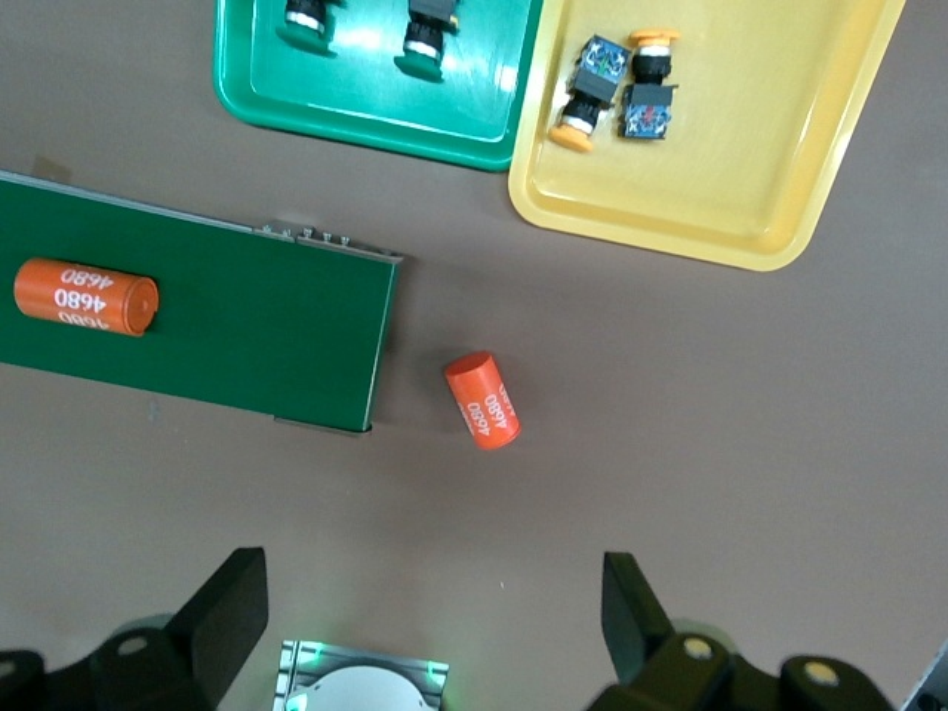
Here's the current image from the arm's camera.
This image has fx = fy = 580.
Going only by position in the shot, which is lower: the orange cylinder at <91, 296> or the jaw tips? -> In the shot, the jaw tips appear lower than the orange cylinder at <91, 296>.
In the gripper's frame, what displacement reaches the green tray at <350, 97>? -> The gripper should go 9.0 centimetres left, 23.6 centimetres up and 33.2 centimetres forward.
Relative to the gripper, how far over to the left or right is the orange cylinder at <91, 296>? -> 27.1 centimetres left, roughly.
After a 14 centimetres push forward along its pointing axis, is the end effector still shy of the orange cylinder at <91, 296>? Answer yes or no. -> yes
